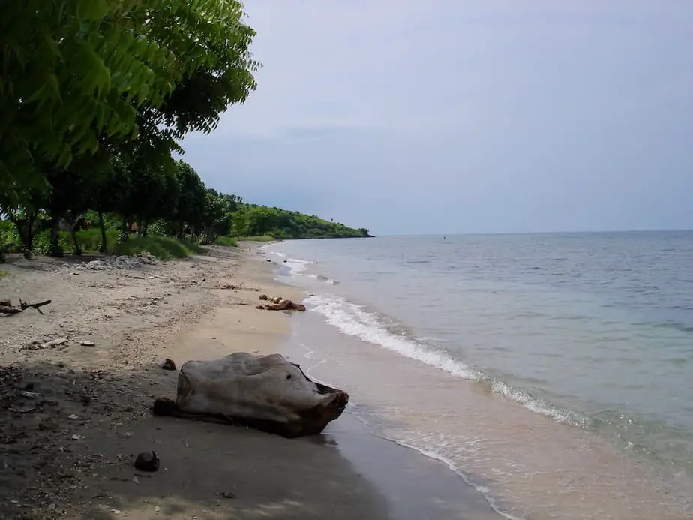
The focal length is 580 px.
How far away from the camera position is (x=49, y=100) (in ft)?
7.29

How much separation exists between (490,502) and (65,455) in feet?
11.2

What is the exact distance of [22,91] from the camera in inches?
84.4

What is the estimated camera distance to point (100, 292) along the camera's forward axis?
48.1 ft

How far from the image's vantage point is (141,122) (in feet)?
21.2

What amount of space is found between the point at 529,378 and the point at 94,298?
974 centimetres

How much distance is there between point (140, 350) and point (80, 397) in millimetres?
2816

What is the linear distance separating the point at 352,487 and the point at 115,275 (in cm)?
1624

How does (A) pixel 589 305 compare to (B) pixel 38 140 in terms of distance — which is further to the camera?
(A) pixel 589 305

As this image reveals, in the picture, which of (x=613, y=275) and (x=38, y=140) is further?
(x=613, y=275)

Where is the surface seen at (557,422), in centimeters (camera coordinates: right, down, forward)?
(262, 201, 714)

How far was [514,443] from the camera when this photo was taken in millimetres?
6273

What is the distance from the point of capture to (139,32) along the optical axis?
347 cm

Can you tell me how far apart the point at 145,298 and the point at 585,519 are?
12.2 m

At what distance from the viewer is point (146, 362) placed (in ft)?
25.9

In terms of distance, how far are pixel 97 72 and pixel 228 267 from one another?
3238 cm

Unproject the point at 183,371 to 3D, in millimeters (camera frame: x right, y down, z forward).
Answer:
(-1679, 1150, 5922)

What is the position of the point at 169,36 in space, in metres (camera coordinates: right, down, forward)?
(-1.35, -1.70, 4.38)

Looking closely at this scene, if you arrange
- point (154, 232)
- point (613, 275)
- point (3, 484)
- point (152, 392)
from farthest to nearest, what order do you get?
point (154, 232)
point (613, 275)
point (152, 392)
point (3, 484)

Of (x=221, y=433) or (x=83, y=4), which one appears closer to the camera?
(x=83, y=4)

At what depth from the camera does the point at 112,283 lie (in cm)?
1681

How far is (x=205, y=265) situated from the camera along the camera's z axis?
3344 cm

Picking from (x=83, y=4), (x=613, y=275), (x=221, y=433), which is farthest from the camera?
(x=613, y=275)
